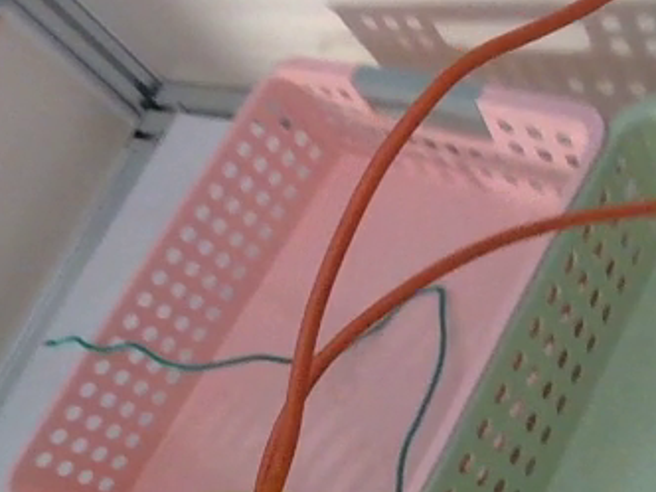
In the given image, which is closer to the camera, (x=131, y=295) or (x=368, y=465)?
(x=368, y=465)

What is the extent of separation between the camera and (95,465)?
1.421 feet

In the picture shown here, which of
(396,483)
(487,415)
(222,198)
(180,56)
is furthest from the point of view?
(180,56)

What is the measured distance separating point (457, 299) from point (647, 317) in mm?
90

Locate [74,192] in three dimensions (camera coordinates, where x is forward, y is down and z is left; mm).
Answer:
(686, -48, 230)

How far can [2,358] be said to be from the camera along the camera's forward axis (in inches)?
24.06

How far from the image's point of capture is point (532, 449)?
32.7 centimetres

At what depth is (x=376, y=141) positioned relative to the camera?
46.0 centimetres

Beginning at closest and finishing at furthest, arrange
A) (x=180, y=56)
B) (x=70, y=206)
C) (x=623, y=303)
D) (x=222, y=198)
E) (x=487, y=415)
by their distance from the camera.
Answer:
(x=487, y=415), (x=623, y=303), (x=222, y=198), (x=180, y=56), (x=70, y=206)

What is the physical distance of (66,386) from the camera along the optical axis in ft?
1.346

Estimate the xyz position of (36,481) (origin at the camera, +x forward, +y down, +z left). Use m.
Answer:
(0.407, 0.128, 0.159)

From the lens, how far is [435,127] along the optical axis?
402 millimetres

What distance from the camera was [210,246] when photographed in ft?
1.476

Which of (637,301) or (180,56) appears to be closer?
(637,301)

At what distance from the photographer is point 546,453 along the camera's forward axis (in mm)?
335

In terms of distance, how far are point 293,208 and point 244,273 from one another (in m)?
0.051

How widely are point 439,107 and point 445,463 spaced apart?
173mm

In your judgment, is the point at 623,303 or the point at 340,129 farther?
the point at 340,129

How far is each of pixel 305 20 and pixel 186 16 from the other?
0.377ft

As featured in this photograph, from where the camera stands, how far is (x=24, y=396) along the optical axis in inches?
21.74

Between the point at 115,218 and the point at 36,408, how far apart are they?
156 mm

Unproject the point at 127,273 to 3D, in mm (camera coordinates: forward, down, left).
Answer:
(559, 20, 147)

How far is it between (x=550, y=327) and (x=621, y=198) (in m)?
0.060
